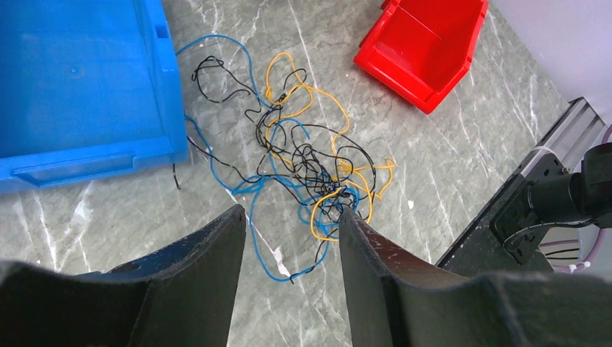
(1) Starting from the centre of the picture, which direction leads toward the two-compartment blue bin at (x=92, y=123), right or left?
Solution: left
(2) If air were blown at the two-compartment blue bin at (x=92, y=123) from the outside inward toward the photo's middle, which way would the two-compartment blue bin at (x=92, y=123) be pushed, left or right?
Solution: right
